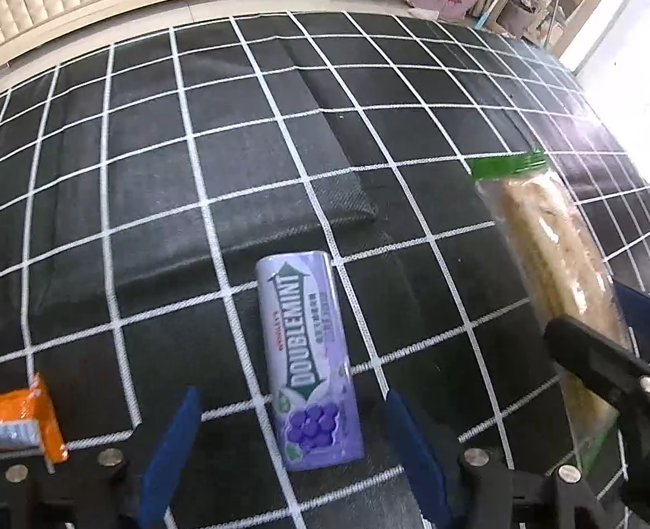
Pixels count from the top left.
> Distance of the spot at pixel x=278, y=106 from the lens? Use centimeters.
Approx. 18.7 centimeters
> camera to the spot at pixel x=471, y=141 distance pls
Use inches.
Approx. 8.1 inches
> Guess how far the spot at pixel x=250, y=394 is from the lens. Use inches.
Approx. 4.9 inches
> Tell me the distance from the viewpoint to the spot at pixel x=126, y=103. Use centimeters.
Approx. 17.4 centimeters
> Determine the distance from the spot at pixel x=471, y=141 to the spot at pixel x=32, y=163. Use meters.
Approx. 0.280 meters
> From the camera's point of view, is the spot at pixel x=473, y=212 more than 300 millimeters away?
No
